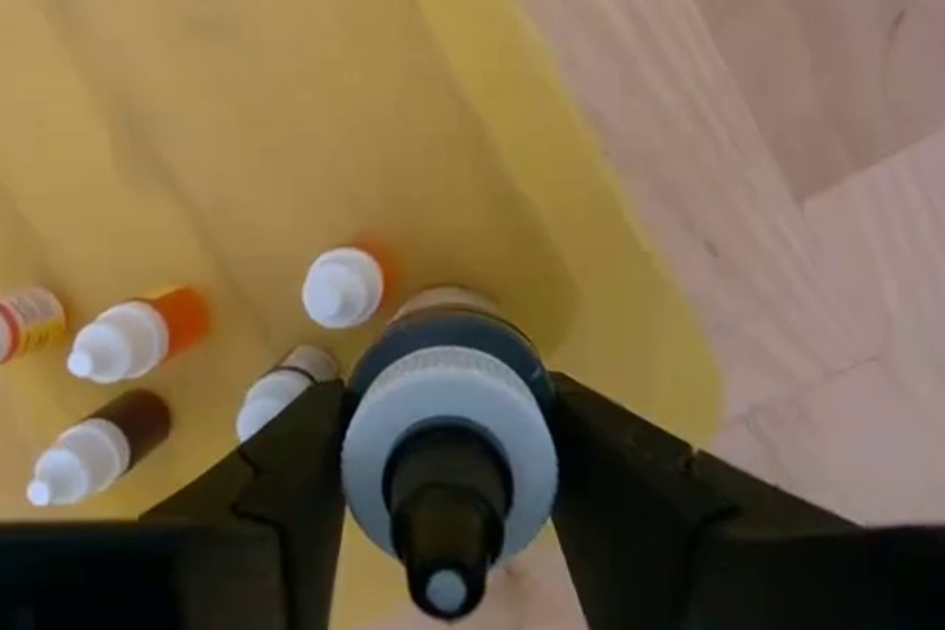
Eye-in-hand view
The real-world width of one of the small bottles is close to 0.7 inches.
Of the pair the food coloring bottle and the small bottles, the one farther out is the small bottles.
